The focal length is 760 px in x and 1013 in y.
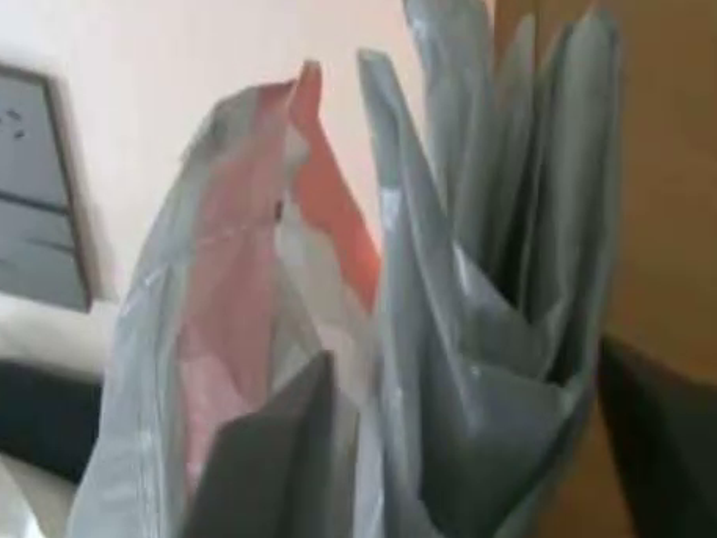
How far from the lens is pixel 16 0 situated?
466 millimetres

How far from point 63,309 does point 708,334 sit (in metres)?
0.56

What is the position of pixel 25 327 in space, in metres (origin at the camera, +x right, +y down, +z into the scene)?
(-0.277, 0.037, 0.659)

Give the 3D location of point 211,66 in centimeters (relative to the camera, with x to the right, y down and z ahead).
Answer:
(-8.7, -9.1, 46.9)

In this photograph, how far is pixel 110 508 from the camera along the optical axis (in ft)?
0.66

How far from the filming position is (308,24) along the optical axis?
1.439 feet

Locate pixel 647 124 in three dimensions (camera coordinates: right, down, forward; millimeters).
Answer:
(78, -29, 203)

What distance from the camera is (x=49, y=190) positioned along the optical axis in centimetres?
55.0

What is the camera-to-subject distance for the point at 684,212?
7.43 inches

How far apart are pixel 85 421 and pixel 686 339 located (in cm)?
60.3

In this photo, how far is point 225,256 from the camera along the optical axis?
0.21 meters

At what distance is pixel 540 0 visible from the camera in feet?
0.73

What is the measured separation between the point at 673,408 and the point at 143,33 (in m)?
0.41

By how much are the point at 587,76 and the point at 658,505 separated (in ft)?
0.15

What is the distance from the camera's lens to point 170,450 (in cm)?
19.2

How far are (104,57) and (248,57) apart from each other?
91 mm

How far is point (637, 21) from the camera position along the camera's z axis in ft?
0.74
